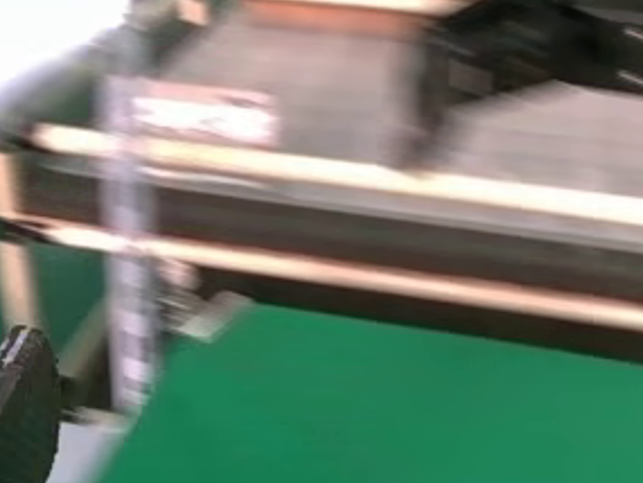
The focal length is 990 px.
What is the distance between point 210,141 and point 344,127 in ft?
0.598

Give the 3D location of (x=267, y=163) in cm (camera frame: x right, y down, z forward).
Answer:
(-5.6, -7.9, 103.5)

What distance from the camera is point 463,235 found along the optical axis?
100.8 cm

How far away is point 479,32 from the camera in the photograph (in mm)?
294

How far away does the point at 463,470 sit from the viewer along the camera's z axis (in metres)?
0.697

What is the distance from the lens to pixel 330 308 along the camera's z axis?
1.066 meters

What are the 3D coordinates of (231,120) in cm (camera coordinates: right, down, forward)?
(-10.3, -13.6, 114.2)

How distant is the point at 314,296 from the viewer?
1.073m

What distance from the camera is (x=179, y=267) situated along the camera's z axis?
1.120 m

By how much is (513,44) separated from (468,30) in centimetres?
1.4

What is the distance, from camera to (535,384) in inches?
31.09

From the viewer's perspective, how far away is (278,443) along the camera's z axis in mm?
716

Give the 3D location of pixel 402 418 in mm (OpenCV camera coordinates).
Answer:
(62, 137, 746)

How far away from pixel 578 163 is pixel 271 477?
62.2 centimetres

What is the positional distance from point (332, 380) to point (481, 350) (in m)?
0.136

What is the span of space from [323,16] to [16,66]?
1041mm

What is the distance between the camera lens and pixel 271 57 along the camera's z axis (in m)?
1.384

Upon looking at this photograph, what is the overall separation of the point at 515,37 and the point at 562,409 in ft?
1.714
